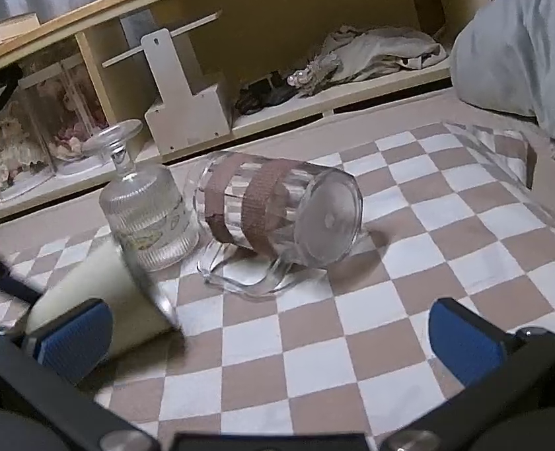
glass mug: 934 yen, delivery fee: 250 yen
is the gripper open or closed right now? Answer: it's open, with its two blue pads spread well apart.
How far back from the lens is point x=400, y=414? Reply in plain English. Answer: I'd estimate 23.3 cm.
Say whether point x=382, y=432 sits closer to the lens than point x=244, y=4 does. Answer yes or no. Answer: yes
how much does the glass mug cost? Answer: 934 yen
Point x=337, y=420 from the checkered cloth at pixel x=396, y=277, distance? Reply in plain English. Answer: The distance is about 11.6 cm.
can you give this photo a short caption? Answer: a clear glass mug lies on its side on a checkered surface, next to a glass bottle.
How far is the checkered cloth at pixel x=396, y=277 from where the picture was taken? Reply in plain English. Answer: Close to 32.5 cm.
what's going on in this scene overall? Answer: a gripper with blue pads is facing a brown and white checkered surface with a clear glass mug tipped on its side and a stoppered glass bottle beside it. a blurry pale cylinder-shaped object is close to the camera on the left. behind them is a wooden shelf with a white stand-like object and some crumpled fabric, and there's something grey and puffy on the right.
